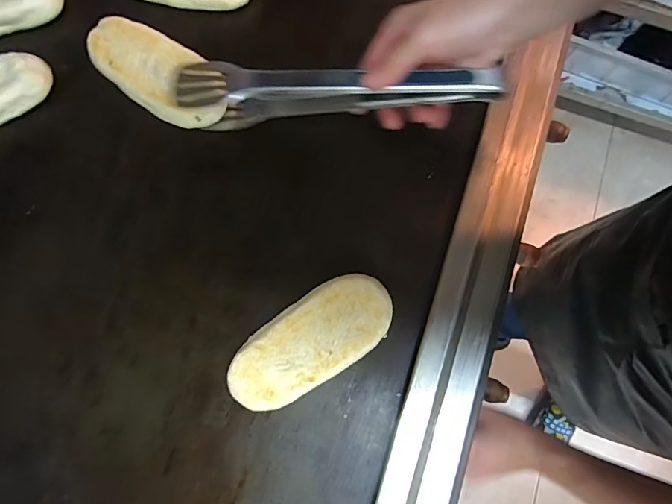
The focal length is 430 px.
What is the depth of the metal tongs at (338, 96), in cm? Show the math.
Endpoints: (174, 96), (499, 96)
Real size ≈ 28.1 cm
Size in the image = 499 - 174 = 325 px
Depth = focal length * real size / size in the image = 430 * 28.1 / 325 = 37.2 cm
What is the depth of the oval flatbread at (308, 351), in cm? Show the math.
Endpoints: (232, 398), (386, 289)
Real size ≈ 15.5 cm
Size in the image = sqrt((386 - 232)^2 + (398 - 289)^2) = 189 px
Depth = focal length * real size / size in the image = 430 * 15.5 / 189 = 35.3 cm
